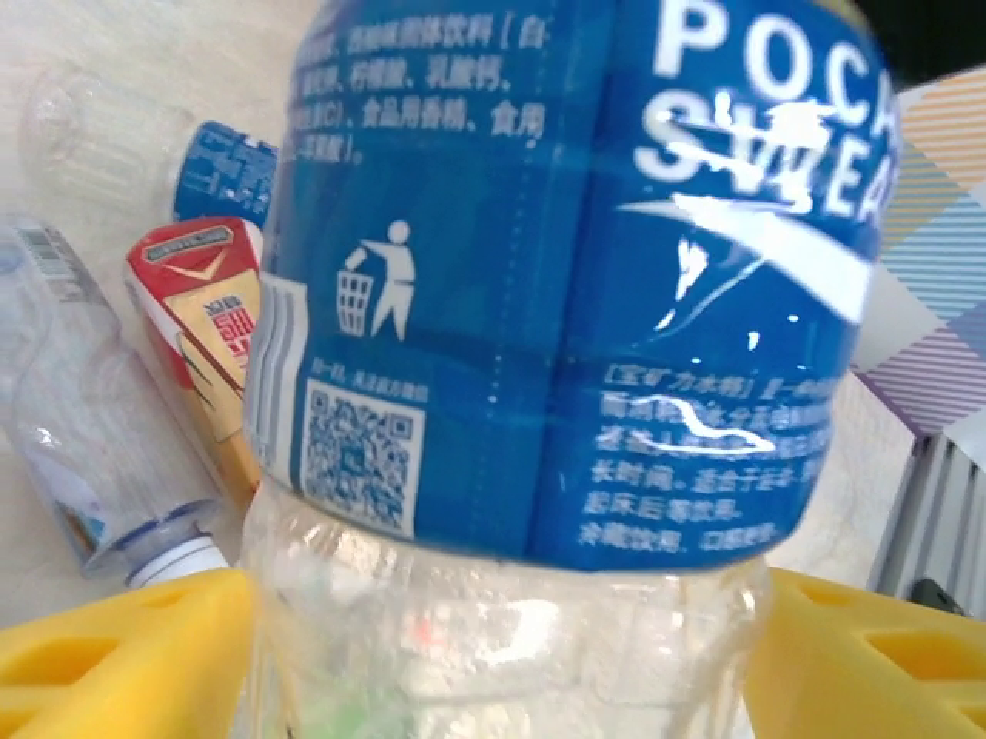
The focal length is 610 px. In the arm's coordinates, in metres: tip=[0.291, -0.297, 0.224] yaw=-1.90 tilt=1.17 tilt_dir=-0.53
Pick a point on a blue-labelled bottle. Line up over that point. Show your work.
Blue-labelled bottle: at (103, 145)
Where the gripper would land: (489, 600)
Offset right in the picture ≈ -0.141 m
Offset up in the picture ≈ 0.242 m
Picture right, in the arm's axes = (cos(yaw), sin(yaw)) = (cos(-1.90), sin(-1.90)) = (-0.323, -0.946)
Picture up, in the arm's axes = (-sin(yaw), cos(yaw)) = (0.946, -0.323)
Move = offset right * picture right + offset up * picture up = -0.141 * (-0.323, -0.946) + 0.242 * (0.946, -0.323) = (0.274, 0.055) m
New position = tip + move = (0.291, -0.297) + (0.274, 0.055) = (0.565, -0.242) m
Length of the move = sqrt(0.274^2 + 0.055^2) = 0.279 m
Lined up already (within 0.02 m)? 0.279 >= 0.02, so no
